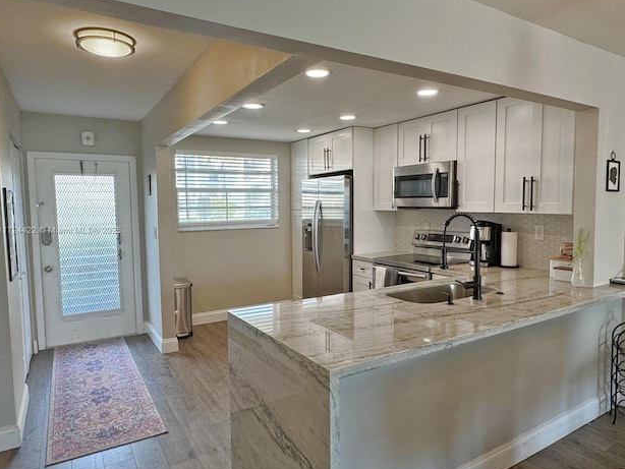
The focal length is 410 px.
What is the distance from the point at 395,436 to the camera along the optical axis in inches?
73.7

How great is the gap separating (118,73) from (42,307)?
8.99ft

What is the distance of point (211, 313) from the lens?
5.24m

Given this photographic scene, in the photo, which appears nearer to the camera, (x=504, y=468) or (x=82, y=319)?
(x=504, y=468)

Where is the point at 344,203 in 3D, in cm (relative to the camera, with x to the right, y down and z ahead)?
(35, -33, 448)

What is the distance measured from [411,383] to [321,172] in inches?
135

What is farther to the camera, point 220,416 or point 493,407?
point 220,416

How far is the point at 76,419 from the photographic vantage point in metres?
2.94

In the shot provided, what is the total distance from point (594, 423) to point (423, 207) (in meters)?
2.09

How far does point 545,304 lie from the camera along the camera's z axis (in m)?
2.19

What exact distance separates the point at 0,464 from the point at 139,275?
8.37ft

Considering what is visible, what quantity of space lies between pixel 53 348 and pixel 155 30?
12.0 ft

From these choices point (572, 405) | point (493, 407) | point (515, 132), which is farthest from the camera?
point (515, 132)

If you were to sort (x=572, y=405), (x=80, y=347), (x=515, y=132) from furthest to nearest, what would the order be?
(x=80, y=347) > (x=515, y=132) > (x=572, y=405)

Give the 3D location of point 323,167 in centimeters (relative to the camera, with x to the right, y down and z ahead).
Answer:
(13, -80, 491)

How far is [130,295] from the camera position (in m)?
4.80

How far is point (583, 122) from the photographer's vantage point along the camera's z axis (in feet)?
8.54

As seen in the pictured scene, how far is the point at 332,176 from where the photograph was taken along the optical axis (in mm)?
4723

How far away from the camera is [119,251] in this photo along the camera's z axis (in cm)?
469

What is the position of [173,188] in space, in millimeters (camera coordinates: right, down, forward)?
(-1650, -545, 4926)

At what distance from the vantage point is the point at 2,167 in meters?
2.63

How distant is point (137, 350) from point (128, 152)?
2177 mm

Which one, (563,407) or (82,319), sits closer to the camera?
(563,407)
